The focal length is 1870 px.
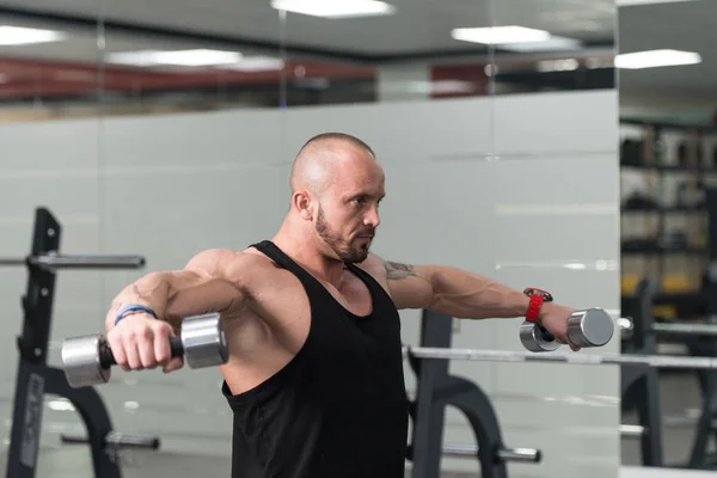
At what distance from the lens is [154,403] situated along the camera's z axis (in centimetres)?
824

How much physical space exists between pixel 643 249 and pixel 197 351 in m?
4.32

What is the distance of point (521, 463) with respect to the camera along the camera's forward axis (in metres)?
7.04

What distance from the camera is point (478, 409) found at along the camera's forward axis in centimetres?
632

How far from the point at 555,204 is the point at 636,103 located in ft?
1.61

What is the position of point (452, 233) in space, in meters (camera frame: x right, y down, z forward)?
(0.36, -0.02, 7.13)

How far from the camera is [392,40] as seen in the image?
7.33m

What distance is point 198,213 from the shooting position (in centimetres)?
803

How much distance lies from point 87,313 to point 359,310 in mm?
4875

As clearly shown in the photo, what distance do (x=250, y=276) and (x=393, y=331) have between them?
365mm

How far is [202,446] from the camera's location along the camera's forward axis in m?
8.02

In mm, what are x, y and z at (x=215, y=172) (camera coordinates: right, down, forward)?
(-606, -281, 7943)

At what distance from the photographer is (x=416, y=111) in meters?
7.27

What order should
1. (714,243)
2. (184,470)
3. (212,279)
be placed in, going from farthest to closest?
(184,470) > (714,243) > (212,279)

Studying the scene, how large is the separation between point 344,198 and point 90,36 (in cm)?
497

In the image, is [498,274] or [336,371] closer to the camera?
[336,371]

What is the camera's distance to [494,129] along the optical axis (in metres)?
7.00

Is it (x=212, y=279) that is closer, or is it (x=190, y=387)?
(x=212, y=279)

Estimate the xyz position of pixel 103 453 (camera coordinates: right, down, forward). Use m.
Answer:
(-0.90, 0.76, 6.61)

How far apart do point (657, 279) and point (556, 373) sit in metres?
0.53

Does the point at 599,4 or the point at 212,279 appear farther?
the point at 599,4

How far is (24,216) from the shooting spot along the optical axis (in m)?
8.64

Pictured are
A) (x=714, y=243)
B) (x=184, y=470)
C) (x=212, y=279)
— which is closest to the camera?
(x=212, y=279)
